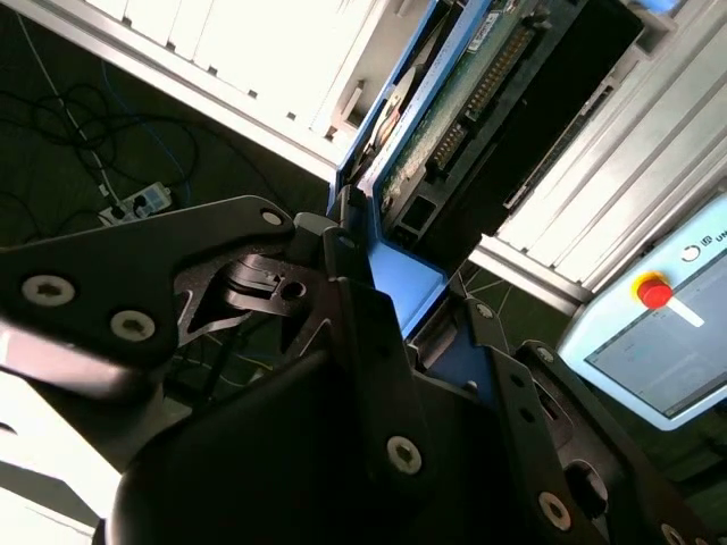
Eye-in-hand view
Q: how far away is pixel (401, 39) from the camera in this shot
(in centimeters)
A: It's about 38.0 cm away.
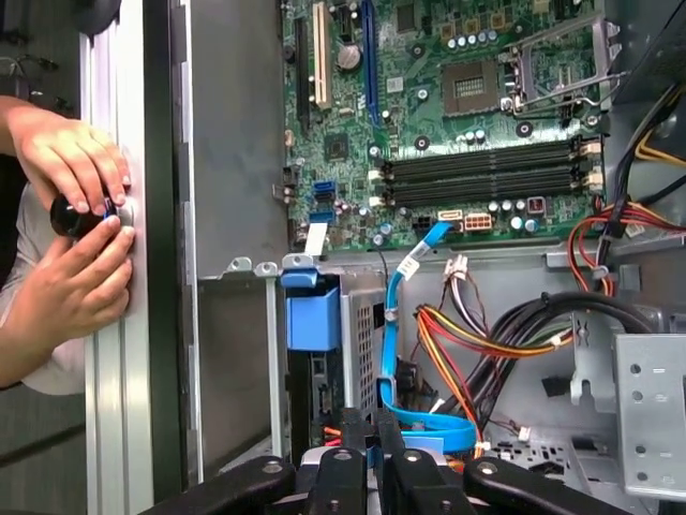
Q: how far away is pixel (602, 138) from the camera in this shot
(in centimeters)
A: It's about 28.3 cm away.
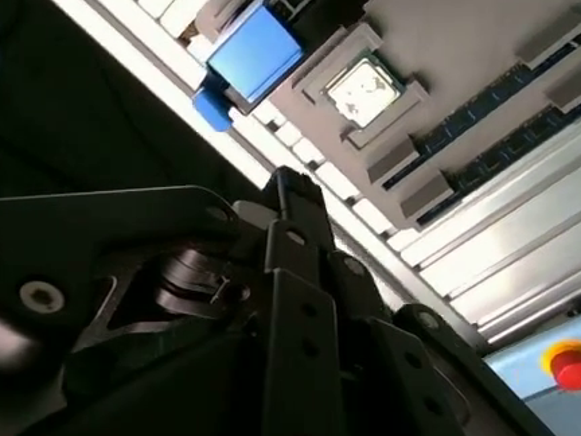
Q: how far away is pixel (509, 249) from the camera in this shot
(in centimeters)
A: It's about 41.0 cm away.
